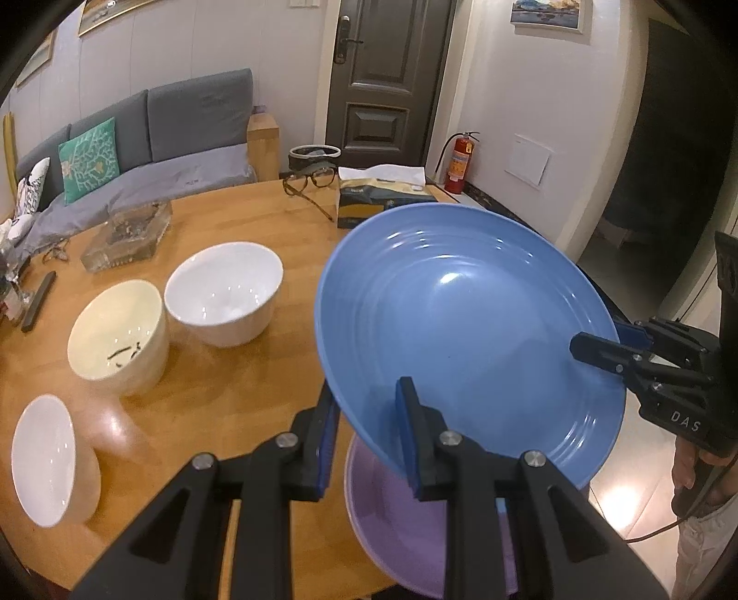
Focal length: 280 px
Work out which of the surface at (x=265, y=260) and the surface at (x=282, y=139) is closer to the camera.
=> The surface at (x=265, y=260)
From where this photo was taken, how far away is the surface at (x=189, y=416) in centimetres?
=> Roughly 19.7cm
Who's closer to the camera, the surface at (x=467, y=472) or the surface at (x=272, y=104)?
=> The surface at (x=467, y=472)
